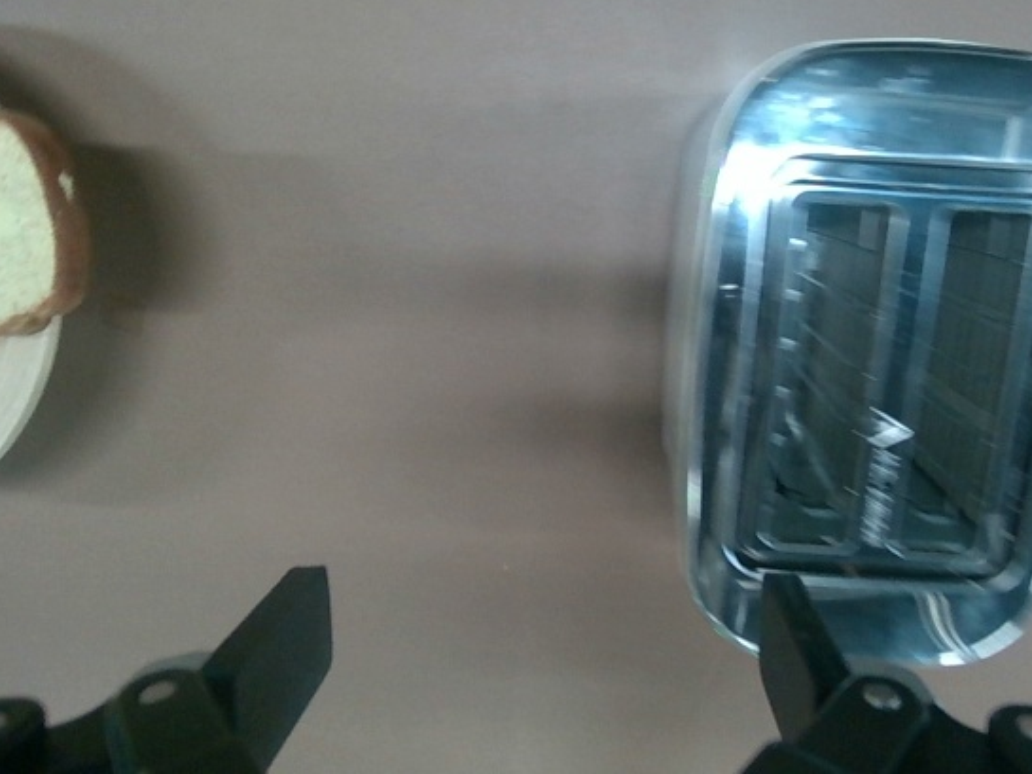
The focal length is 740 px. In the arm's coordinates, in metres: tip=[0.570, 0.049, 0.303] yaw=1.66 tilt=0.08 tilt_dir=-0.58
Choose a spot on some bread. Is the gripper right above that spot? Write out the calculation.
Bread: at (38, 224)
Spot straight below the gripper: (602, 332)
Offset right in the picture ~ -0.318 m
Offset up in the picture ~ 0.074 m
Picture right, in the arm's axes = (cos(yaw), sin(yaw)) = (cos(1.66), sin(1.66)) = (-0.089, 0.996)
Picture up, in the arm's axes = (-sin(yaw), cos(yaw)) = (-0.996, -0.089)
Move = offset right * picture right + offset up * picture up = -0.318 * (-0.089, 0.996) + 0.074 * (-0.996, -0.089) = (-0.045, -0.323) m
Goal = tip + move = (0.570, 0.049) + (-0.045, -0.323) = (0.525, -0.274) m
Length of the move = sqrt((-0.045)**2 + (-0.323)**2) = 0.326 m
Lined up (within 0.02 m)? 0.326 >= 0.02, so no
